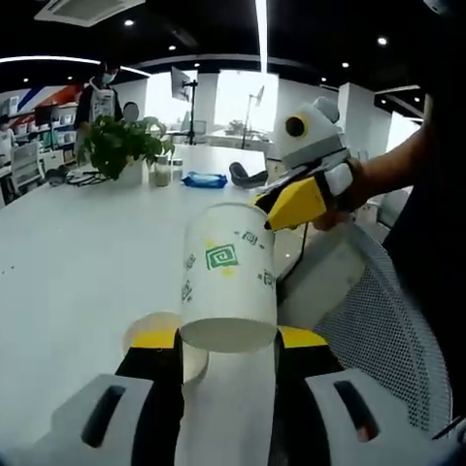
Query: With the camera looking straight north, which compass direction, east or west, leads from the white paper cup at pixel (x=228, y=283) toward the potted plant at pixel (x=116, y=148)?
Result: West
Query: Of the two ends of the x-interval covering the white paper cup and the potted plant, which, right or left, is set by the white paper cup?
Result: Right
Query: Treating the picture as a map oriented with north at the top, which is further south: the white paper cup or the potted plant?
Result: The white paper cup
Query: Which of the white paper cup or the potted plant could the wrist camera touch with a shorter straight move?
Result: The white paper cup
